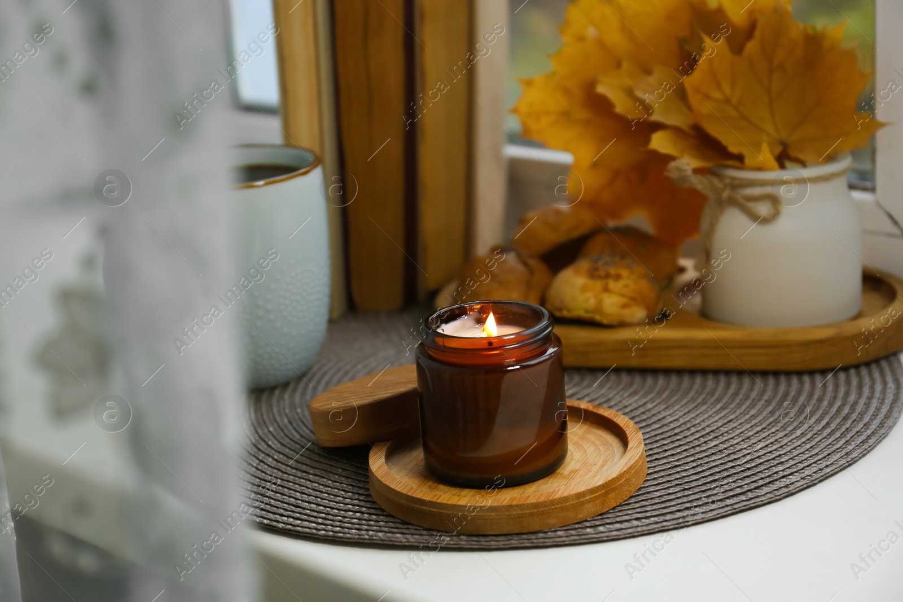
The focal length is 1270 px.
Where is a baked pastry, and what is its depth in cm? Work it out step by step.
Location: (604, 290)
Edges: (546, 290), (659, 291)
Size in pixels = √((659 − 546)² + (291 − 290)²) = 113 px
Actual size ≈ 6.4 cm
Distance = focal length × actual size / size in pixels = 1270 × 6.4 / 113 = 71.9 cm
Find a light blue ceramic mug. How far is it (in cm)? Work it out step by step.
Location: (280, 262)
Edges: (278, 144), (282, 381)
Size in pixels = √((282 − 278)² + (381 − 144)²) = 237 px
Actual size ≈ 13.0 cm
Distance = focal length × actual size / size in pixels = 1270 × 13.0 / 237 = 69.7 cm
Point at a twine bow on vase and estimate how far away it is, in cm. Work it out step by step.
Location: (725, 198)
Edges: (666, 172), (780, 214)
Size in pixels = √((780 − 666)² + (214 − 172)²) = 121 px
Actual size ≈ 6.7 cm
Distance = focal length × actual size / size in pixels = 1270 × 6.7 / 121 = 70.3 cm
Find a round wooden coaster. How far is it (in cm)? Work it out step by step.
Location: (522, 505)
Edges: (376, 499), (644, 464)
Size in pixels = √((644 − 376)² + (499 − 464)²) = 270 px
Actual size ≈ 12.3 cm
Distance = focal length × actual size / size in pixels = 1270 × 12.3 / 270 = 57.9 cm
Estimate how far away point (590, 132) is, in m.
0.748
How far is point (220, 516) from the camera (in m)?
0.469
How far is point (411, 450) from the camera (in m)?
0.624
